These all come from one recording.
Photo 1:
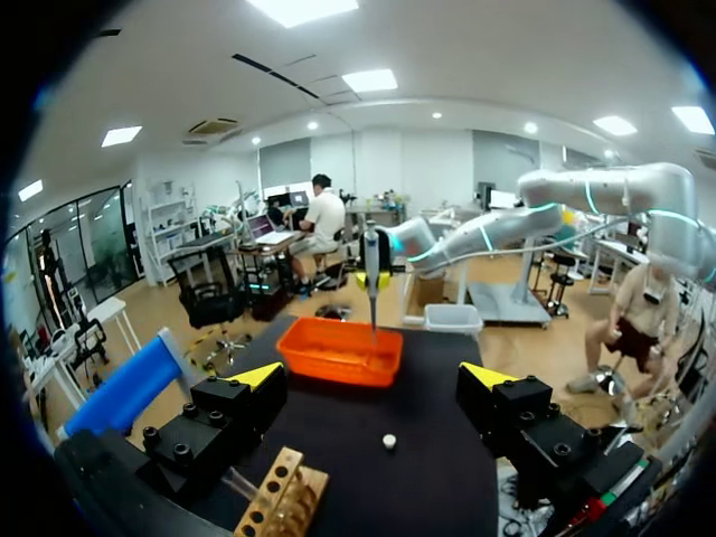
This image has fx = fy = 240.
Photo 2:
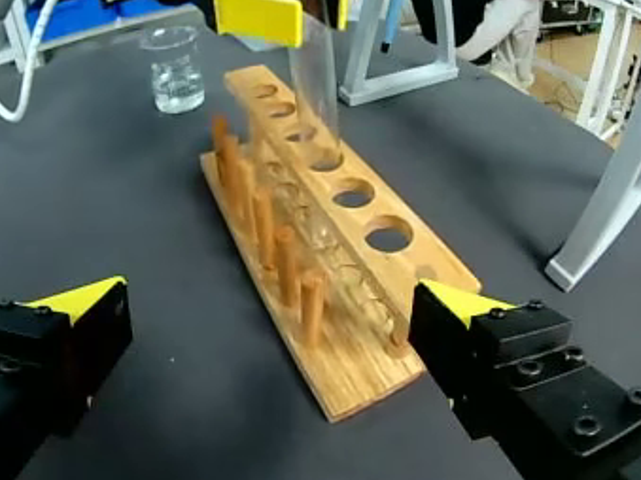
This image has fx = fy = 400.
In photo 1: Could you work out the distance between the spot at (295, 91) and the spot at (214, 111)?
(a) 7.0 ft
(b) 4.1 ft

(b)

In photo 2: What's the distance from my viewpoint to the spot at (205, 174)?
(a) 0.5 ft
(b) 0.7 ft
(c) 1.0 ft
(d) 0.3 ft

(c)

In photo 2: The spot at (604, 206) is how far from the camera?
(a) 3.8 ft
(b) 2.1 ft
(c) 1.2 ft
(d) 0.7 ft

(d)

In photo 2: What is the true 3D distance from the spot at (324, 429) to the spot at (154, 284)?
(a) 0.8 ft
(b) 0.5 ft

(b)

